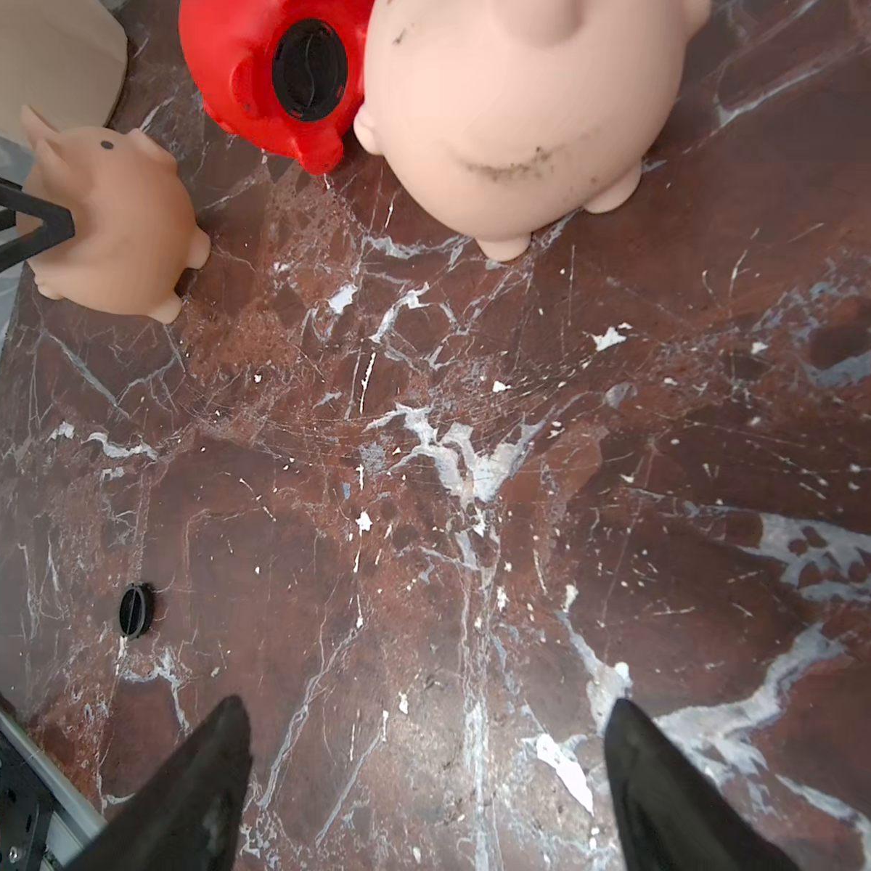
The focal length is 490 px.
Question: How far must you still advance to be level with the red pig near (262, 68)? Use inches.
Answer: roughly 9.4 inches

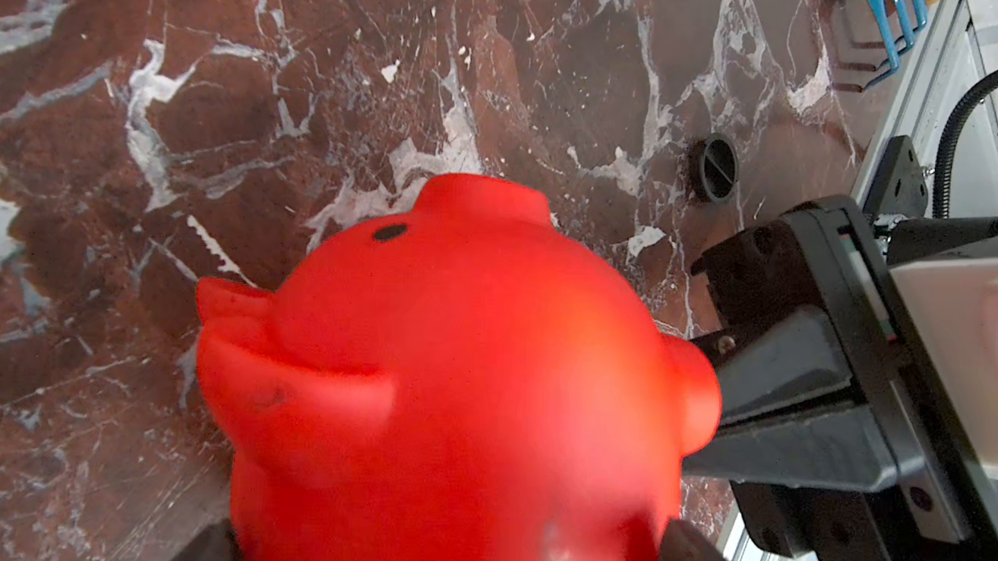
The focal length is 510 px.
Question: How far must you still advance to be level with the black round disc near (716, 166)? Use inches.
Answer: roughly 7.8 inches

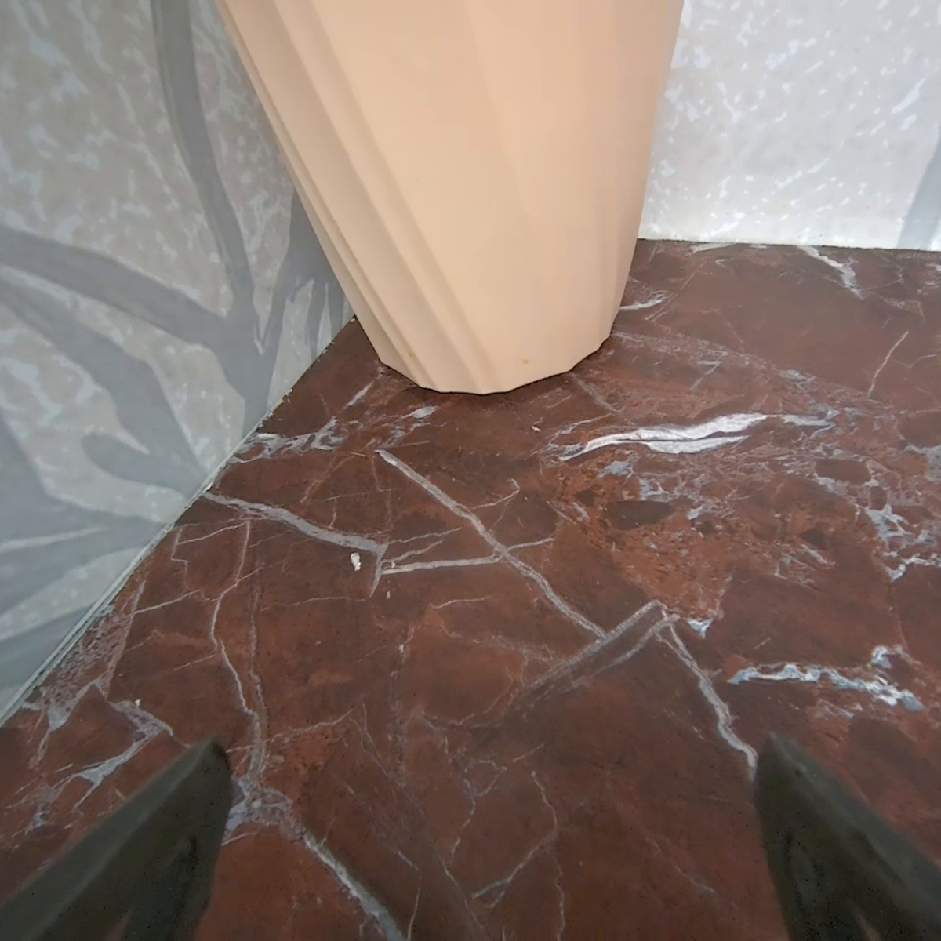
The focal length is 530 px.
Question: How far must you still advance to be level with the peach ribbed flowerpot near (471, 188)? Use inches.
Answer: roughly 6.1 inches

